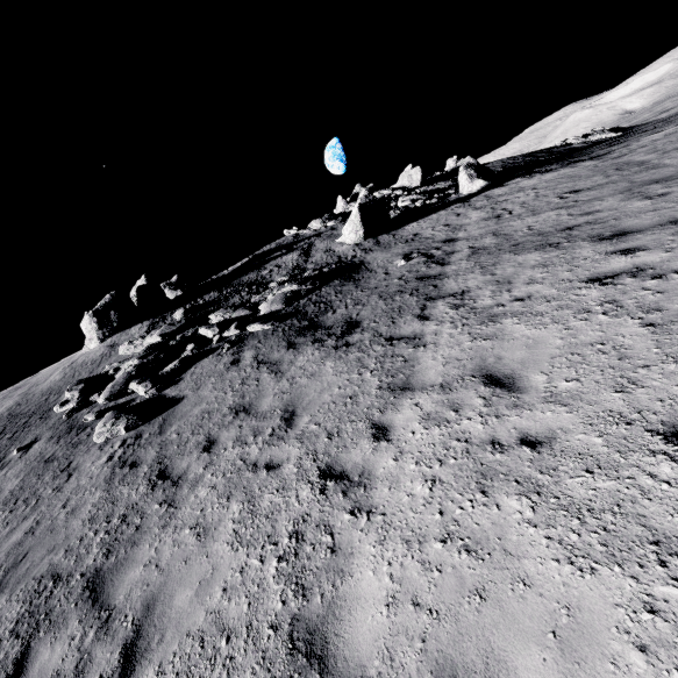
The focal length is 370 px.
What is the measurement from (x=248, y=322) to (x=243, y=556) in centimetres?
1029

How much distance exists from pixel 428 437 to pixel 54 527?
25.5 ft

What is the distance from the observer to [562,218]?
11.3m

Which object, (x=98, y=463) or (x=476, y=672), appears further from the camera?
(x=98, y=463)

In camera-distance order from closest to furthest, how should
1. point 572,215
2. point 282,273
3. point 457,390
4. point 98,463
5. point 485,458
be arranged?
point 485,458
point 457,390
point 98,463
point 572,215
point 282,273

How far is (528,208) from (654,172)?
370 cm

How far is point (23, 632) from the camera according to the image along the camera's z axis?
17.6ft

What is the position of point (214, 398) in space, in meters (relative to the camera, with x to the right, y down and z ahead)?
(-3.41, 1.61, 10.08)

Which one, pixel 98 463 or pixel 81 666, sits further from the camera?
pixel 98 463

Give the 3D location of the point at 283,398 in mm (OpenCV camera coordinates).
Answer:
(-1302, 1366, 8577)

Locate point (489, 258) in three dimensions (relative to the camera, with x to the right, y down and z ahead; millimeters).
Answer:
(4338, -2335, 10905)

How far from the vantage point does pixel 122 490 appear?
7.74 m

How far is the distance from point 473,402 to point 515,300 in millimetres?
3256

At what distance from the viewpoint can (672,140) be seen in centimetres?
1460

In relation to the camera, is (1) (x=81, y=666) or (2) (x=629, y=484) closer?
(2) (x=629, y=484)

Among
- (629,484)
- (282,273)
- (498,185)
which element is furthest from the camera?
(498,185)

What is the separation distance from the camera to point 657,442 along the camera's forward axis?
3561 millimetres

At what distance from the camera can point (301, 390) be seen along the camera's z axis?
28.0 feet

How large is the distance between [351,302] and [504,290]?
5.52m

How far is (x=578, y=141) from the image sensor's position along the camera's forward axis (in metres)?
37.1

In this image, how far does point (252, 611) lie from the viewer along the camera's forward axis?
4.16 m

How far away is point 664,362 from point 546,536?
2598 mm

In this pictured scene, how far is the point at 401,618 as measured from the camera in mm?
3354
